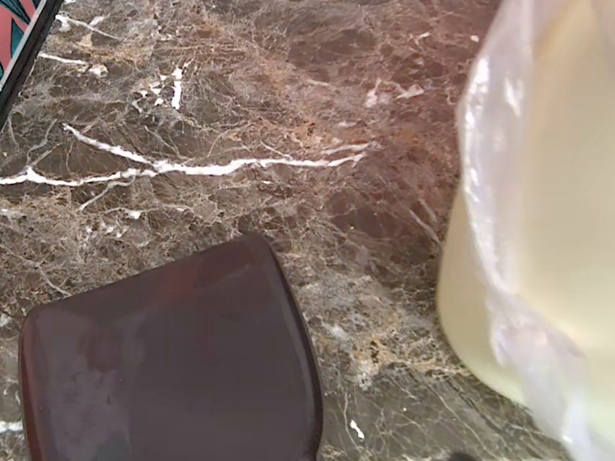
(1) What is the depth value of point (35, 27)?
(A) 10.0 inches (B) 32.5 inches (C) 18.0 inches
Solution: C
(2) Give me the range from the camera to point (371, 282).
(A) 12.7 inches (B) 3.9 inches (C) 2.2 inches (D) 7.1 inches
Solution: A
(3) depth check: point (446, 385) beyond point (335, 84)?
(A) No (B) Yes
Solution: A
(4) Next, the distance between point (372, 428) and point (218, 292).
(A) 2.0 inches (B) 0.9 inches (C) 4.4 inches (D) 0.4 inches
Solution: C
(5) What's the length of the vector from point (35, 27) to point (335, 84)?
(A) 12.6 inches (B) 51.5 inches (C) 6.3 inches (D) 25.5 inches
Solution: A
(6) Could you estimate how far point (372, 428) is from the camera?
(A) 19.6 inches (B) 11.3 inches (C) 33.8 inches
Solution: B
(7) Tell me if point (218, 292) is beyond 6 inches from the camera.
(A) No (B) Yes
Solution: B
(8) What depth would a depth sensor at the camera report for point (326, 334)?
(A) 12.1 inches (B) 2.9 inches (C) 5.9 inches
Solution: A
